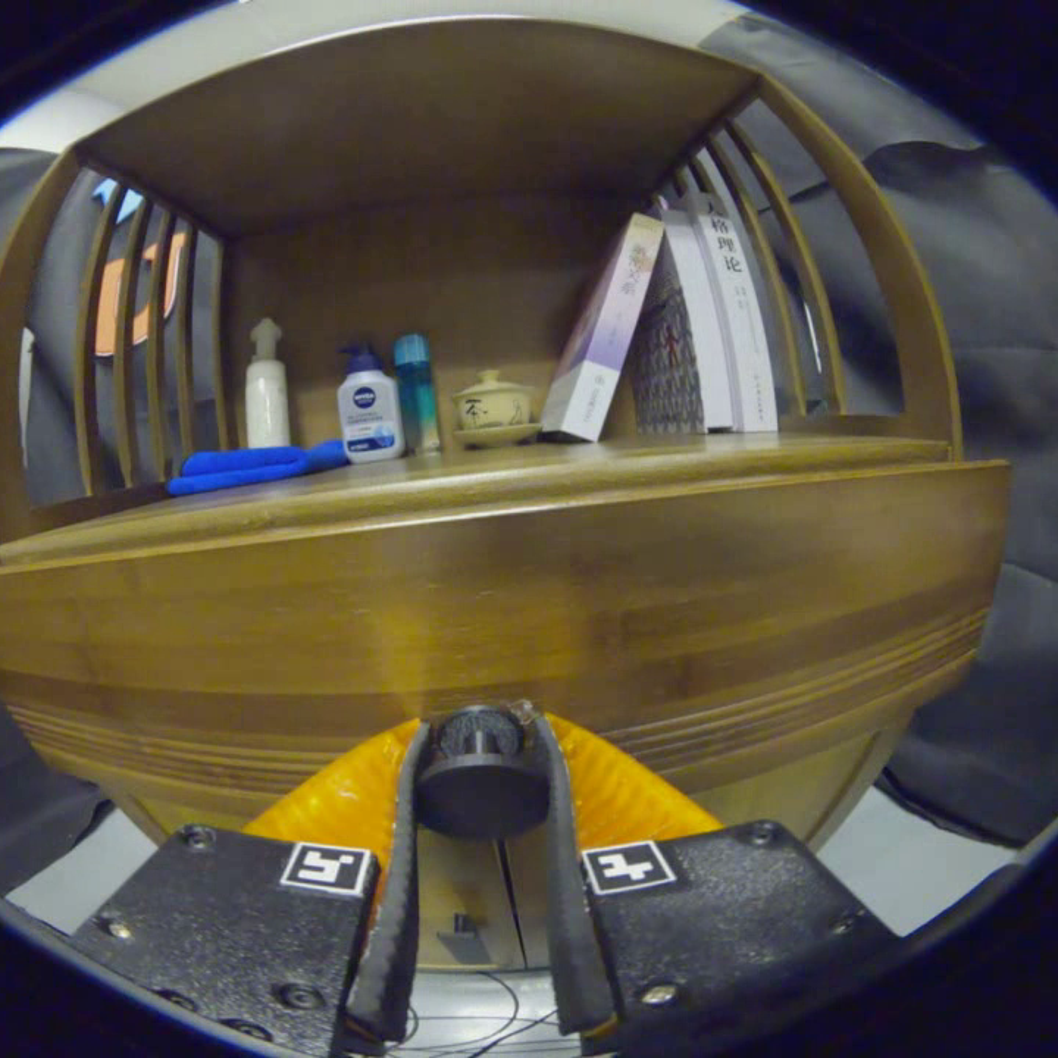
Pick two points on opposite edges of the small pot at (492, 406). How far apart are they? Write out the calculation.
True size ~ 6.6 cm
Edges: (456, 402), (529, 394)
Size in the image = sqrt((529 - 456)**2 + (402 - 394)**2) = 73 px
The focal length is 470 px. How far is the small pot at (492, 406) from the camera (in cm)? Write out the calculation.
Distance from the camera = focal length * true size / size in the image = 470 * 6.6 / 73 = 42.5 cm
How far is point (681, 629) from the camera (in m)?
0.150
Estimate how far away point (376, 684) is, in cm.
14.5
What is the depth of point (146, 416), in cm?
32.2
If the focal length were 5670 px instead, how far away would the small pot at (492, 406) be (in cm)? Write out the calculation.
Distance from the camera = focal length * true size / size in the image = 5670 * 6.6 / 73 = 512.6 cm
